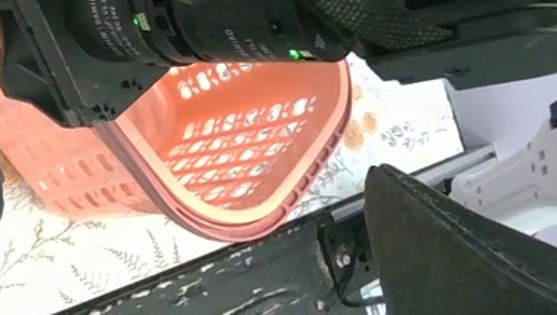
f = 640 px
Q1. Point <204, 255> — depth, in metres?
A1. Its depth is about 0.548 m.

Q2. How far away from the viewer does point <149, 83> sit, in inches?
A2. It's roughly 11.2 in from the lens.

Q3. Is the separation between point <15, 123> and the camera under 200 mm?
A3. no

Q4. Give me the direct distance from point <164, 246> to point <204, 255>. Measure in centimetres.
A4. It comes to 4.1 cm.

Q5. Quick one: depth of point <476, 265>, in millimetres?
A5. 99 mm or so.

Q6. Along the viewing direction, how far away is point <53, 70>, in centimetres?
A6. About 24.8 cm.

